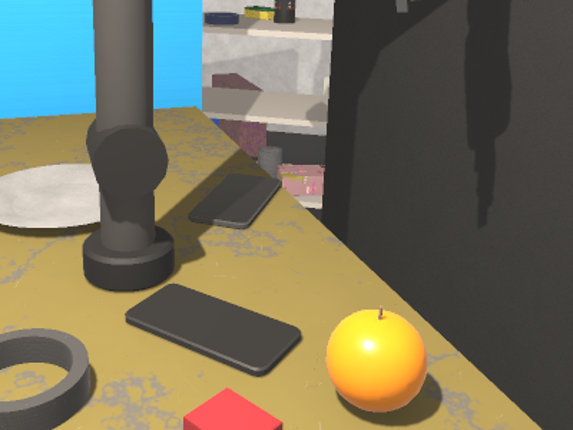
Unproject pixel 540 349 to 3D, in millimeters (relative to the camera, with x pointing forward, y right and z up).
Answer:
(930, 335, -174)

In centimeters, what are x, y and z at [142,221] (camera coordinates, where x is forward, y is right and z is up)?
(64.5, -13.8, -0.5)

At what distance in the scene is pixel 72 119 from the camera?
3.839ft

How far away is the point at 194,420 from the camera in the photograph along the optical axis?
446 mm

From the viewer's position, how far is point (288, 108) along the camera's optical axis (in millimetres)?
1905

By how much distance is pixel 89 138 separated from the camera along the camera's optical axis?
0.632m

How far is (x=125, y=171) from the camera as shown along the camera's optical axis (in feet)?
1.983

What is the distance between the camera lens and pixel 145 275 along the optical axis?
0.646 m

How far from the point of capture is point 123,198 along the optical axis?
24.19 inches

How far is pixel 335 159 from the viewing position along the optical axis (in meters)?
1.420

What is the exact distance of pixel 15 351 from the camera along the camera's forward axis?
0.538m

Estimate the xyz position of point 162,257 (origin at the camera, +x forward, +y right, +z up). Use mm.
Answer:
(654, -120, -39)
